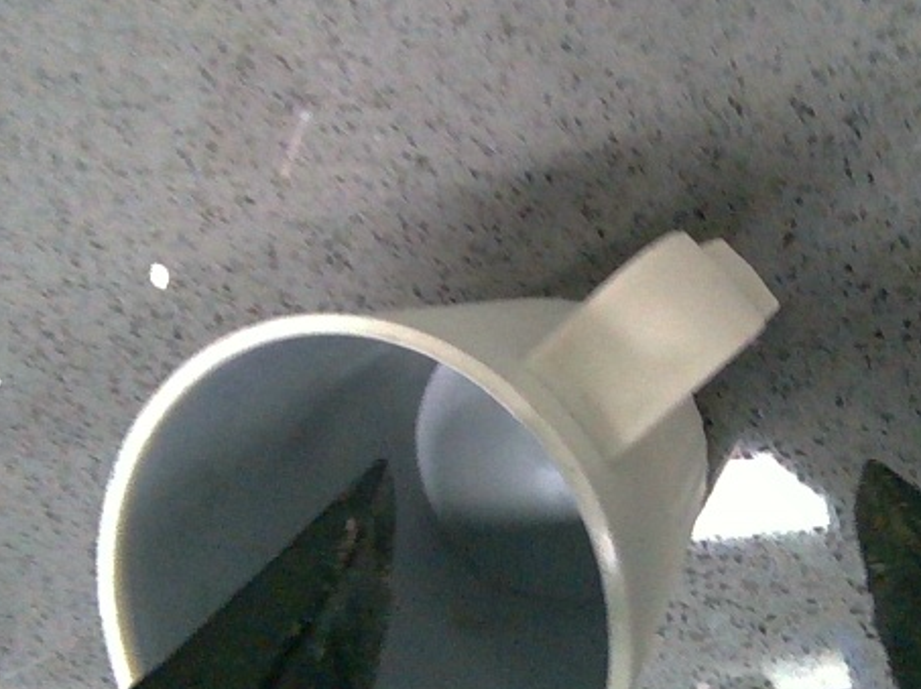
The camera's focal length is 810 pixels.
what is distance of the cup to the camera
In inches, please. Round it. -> 4 inches
